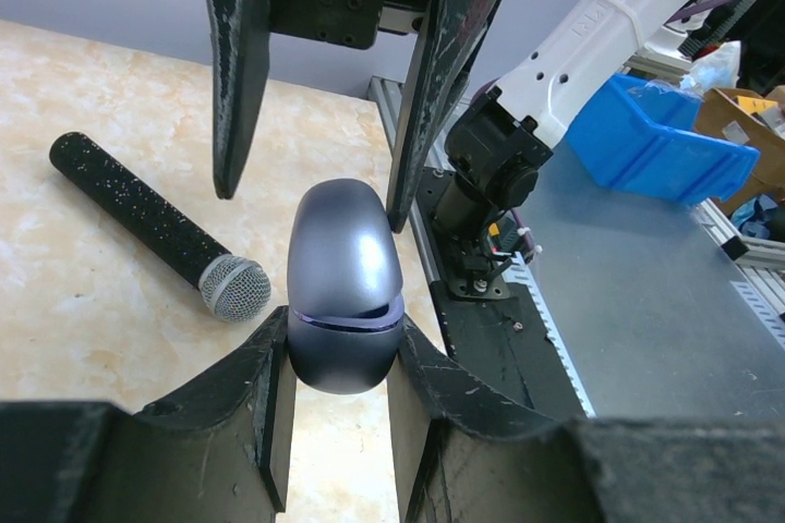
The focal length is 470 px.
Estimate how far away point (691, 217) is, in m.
0.730
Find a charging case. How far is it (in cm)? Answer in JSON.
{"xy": [345, 278], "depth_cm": 10.9}
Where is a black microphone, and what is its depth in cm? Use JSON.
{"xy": [156, 229], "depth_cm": 37.2}
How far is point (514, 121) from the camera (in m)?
0.414
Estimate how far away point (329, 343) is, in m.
0.107
